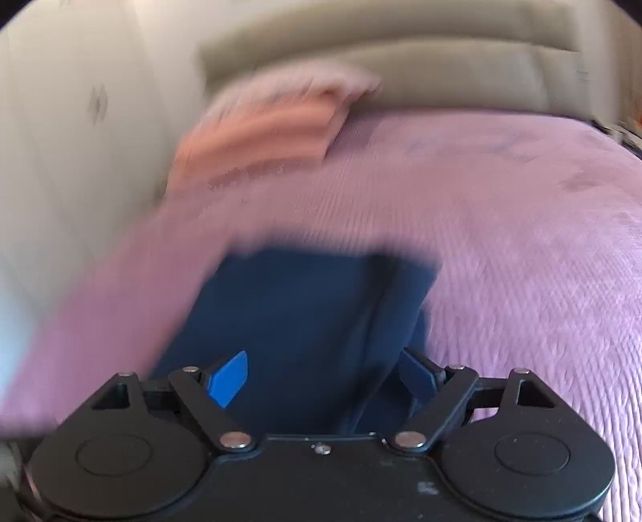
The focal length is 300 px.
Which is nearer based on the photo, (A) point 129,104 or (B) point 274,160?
(B) point 274,160

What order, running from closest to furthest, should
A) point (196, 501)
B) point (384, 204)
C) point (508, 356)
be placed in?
point (196, 501), point (508, 356), point (384, 204)

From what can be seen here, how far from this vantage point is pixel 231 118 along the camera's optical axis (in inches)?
34.03

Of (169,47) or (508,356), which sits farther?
(169,47)

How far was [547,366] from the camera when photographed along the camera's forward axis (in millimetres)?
205

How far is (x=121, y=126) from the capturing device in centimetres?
130.0

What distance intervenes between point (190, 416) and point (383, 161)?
711mm

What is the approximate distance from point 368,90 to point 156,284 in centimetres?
105.9

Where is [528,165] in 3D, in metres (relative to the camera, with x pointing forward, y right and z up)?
(0.529, 0.466, 0.266)

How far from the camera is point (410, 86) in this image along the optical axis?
104.2 cm

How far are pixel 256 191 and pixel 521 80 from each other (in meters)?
1.243

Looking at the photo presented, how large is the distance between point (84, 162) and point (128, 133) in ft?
1.244

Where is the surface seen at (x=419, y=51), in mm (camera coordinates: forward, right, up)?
(950, 406, 977)

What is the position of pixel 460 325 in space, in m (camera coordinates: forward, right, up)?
(0.270, 0.132, -0.042)

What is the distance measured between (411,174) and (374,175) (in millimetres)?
80

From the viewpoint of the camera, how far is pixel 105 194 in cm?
126.9

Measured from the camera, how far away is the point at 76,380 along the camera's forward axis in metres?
0.318

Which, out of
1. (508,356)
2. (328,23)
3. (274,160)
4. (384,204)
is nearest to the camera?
(508,356)

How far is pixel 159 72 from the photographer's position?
4.558 feet

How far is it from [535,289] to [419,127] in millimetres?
823

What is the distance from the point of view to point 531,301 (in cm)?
26.3

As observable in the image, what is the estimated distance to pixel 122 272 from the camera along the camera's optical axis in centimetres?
54.5

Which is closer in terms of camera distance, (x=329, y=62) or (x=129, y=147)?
(x=329, y=62)
